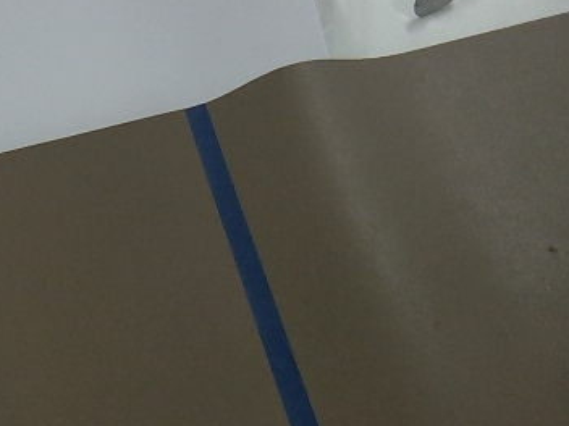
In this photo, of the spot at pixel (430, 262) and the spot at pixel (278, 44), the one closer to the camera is the spot at pixel (430, 262).
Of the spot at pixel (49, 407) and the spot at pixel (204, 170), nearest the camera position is the spot at pixel (49, 407).
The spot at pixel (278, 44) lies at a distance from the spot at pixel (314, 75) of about 5.6 inches.
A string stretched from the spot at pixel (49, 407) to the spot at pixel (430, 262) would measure 6.5 inches.
